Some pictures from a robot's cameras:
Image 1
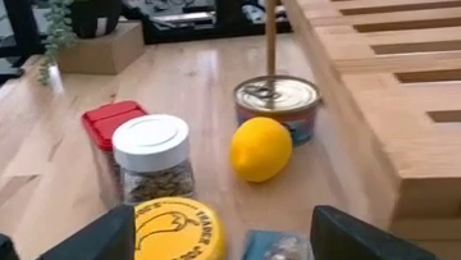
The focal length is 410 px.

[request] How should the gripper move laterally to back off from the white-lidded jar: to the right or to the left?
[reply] right
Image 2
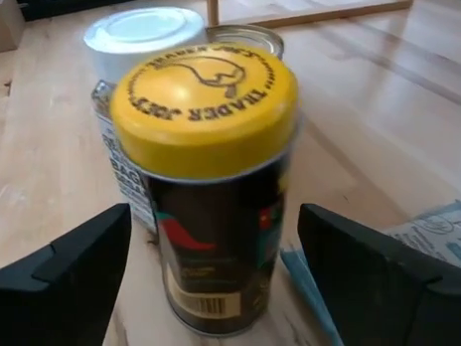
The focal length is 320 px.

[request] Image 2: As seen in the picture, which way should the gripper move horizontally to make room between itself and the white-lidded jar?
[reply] right
